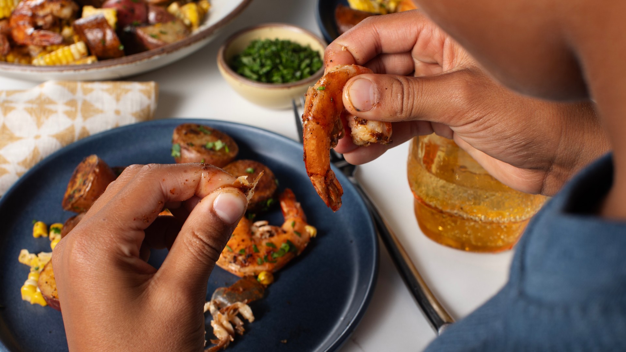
the spot at x=184, y=145 depth (from camera): 40.9cm
which nearer the small ceramic bowl at x=268, y=89 or the shrimp at x=331, y=129: the shrimp
depth reading for the potato half at x=202, y=145: 41.3cm
the chopped parsley garnish at x=276, y=61 depth from viewpoint: 47.6cm
measured depth of the amber beverage: 36.1cm
